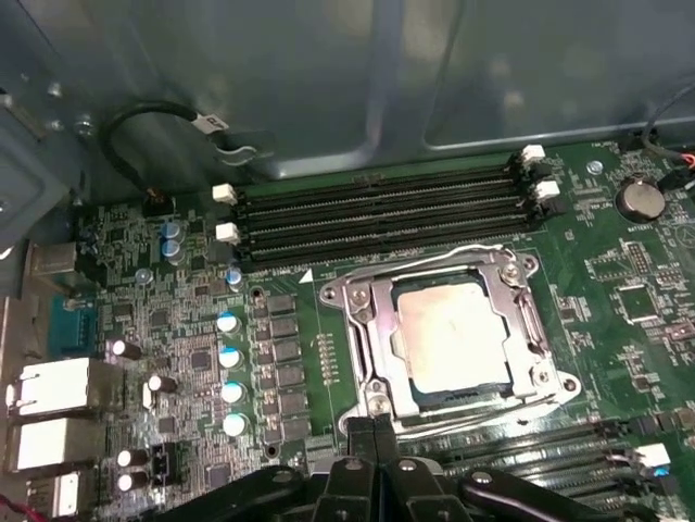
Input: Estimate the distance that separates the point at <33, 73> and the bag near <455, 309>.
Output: I don't see any bag in this image.
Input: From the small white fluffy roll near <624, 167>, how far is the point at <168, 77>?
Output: The camera can't see the small white fluffy roll from here.
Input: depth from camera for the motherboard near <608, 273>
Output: I'd say 20.1 centimeters.
